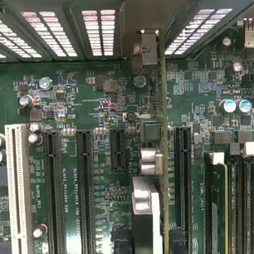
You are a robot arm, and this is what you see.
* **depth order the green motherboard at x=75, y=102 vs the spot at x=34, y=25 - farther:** The green motherboard at x=75, y=102
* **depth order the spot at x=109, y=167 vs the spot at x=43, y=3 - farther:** The spot at x=109, y=167
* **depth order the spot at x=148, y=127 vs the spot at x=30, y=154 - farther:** The spot at x=30, y=154
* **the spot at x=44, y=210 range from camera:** 0.206 m
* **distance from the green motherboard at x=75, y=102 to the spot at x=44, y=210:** 0.071 m
